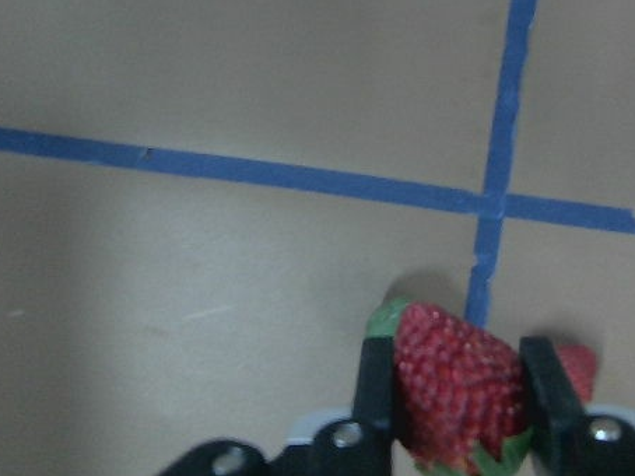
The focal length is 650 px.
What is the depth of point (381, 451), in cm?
11.0
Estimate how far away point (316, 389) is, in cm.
26.6
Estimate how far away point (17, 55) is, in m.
0.25
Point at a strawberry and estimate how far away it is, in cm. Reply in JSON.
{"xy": [459, 380], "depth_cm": 13.2}
